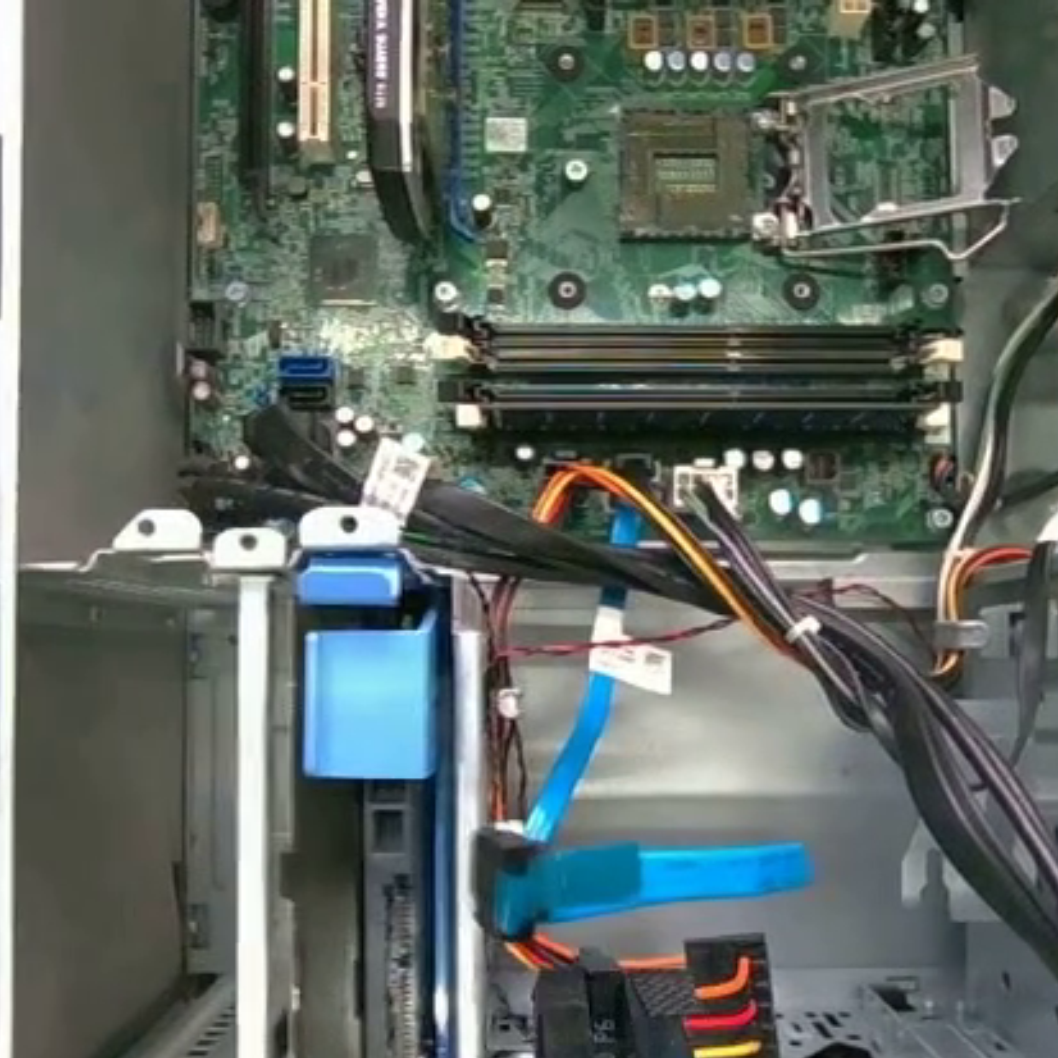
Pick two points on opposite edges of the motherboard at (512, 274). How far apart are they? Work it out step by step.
Actual size ≈ 24.1 cm
Edge pixels: (193, 274), (954, 274)
Size in the image = 954 - 193 = 761 px
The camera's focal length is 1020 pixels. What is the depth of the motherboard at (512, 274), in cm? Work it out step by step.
Distance = focal length · actual size / size in the image = 1020 · 24.1 / 761 = 32.3 cm
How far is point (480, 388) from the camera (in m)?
0.31
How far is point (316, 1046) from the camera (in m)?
0.18
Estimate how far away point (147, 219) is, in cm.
28.2
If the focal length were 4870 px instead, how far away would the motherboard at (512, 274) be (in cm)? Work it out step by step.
Distance = focal length · actual size / size in the image = 4870 · 24.1 / 761 = 154.2 cm
